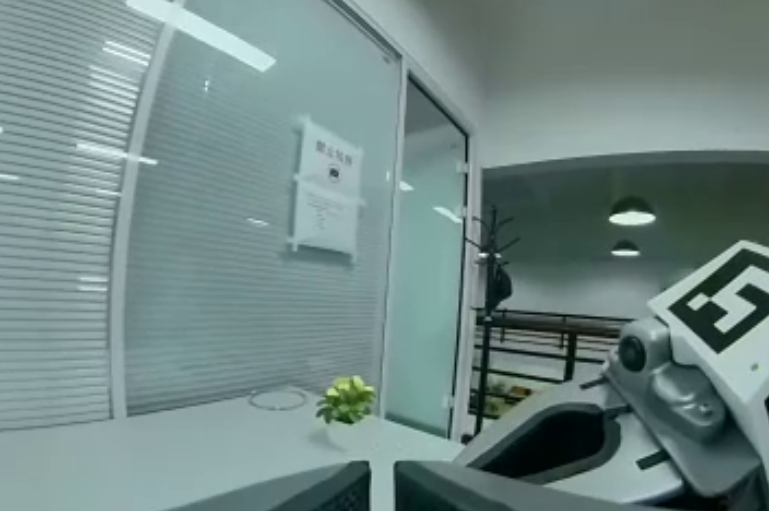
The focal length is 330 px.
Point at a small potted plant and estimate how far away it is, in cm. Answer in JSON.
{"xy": [346, 405], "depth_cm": 66.9}
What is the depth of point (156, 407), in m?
0.755
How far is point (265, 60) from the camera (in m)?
0.912
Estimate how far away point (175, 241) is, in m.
0.782
